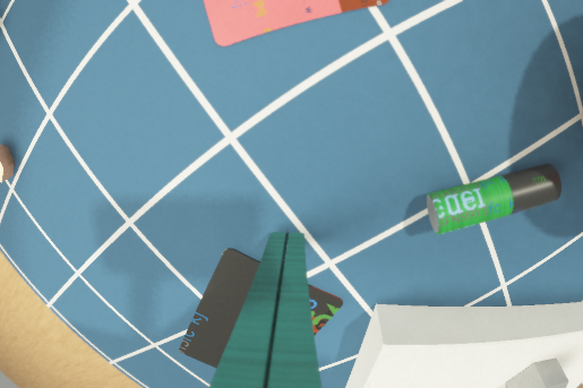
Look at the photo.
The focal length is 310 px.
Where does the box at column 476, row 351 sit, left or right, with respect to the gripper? My answer: right.
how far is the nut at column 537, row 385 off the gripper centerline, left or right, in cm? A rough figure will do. 12cm right, approximately.
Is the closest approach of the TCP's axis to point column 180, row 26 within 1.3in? no
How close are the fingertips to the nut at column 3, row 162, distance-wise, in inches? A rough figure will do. The gap is 6in.
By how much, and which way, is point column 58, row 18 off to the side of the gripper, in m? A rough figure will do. From here, 0.09m left.
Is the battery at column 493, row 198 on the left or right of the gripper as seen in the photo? Right for the battery at column 493, row 198.
